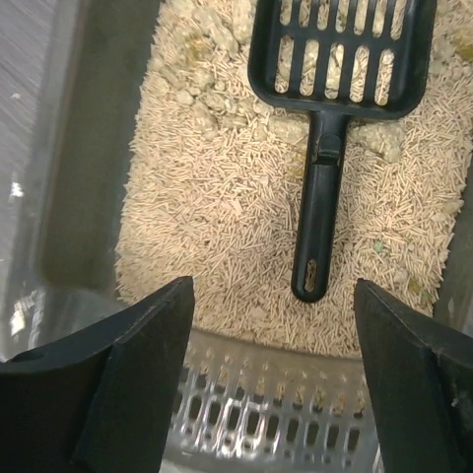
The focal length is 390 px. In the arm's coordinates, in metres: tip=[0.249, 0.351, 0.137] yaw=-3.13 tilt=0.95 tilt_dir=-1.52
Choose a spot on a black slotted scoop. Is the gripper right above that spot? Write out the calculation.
Black slotted scoop: pixel (409, 46)
Where the gripper would land: (283, 279)
Offset right in the picture ≈ 0.078 m
Offset up in the picture ≈ 0.140 m
Picture right, in the arm's axes = (cos(yaw), sin(yaw)) = (cos(-3.13), sin(-3.13)) = (-1.000, -0.012)
Picture up, in the arm's axes = (-sin(yaw), cos(yaw)) = (0.012, -1.000)
Move = offset right × picture right + offset up × picture up = 0.078 × (-1.000, -0.012) + 0.140 × (0.012, -1.000) = (-0.076, -0.141) m
Target = tip + move = (0.249, 0.351) + (-0.076, -0.141) = (0.173, 0.210) m
Distance to move = √((-0.076)² + (-0.141)²) = 0.160 m
Lined up (within 0.02 m)? 0.160 ≥ 0.02, so no
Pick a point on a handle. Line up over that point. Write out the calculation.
Handle: pixel (328, 127)
Where the gripper would land: (283, 279)
Offset right in the picture ≈ 0.028 m
Offset up in the picture ≈ 0.088 m
Picture right, in the arm's axes = (cos(yaw), sin(yaw)) = (cos(-3.13), sin(-3.13)) = (-1.000, -0.012)
Picture up, in the arm's axes = (-sin(yaw), cos(yaw)) = (0.012, -1.000)
Move = offset right × picture right + offset up × picture up = 0.028 × (-1.000, -0.012) + 0.088 × (0.012, -1.000) = (-0.027, -0.088) m
Target = tip + move = (0.249, 0.351) + (-0.027, -0.088) = (0.222, 0.263) m
Distance to move = √((-0.027)² + (-0.088)²) = 0.092 m
Lined up already (within 0.02 m)? 0.092 ≥ 0.02, so no
